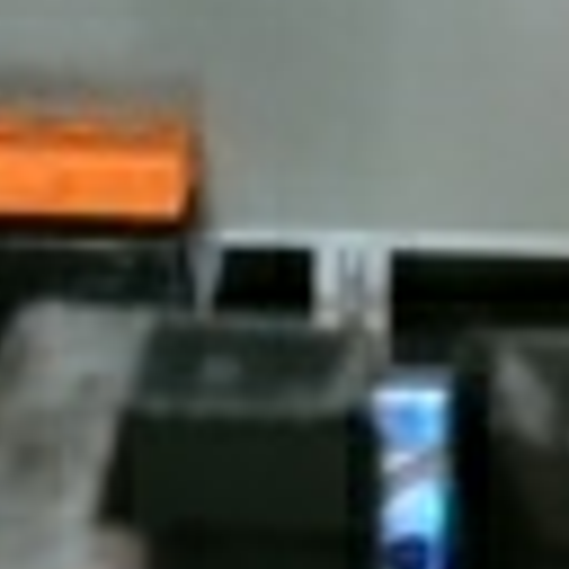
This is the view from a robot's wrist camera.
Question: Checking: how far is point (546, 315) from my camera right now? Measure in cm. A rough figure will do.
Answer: 43 cm.

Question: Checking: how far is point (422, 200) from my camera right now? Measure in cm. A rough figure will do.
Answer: 28 cm.

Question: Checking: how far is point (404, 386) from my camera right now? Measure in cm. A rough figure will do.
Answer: 43 cm.

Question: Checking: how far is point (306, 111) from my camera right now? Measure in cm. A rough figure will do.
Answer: 27 cm.

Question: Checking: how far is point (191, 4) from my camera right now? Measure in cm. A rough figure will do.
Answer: 26 cm.

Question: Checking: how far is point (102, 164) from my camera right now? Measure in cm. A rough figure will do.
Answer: 26 cm.

